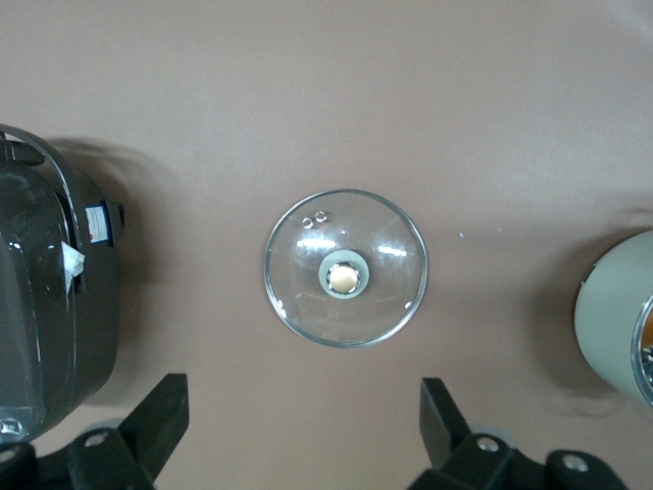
Query: Determine whether the lid at x=345, y=255 is wider than 30 cm. Reply YES or NO.
Result: NO.
Query: How much distance separates the camera from the lid at x=345, y=255 (centimetres)? Round it.
Result: About 55 cm.
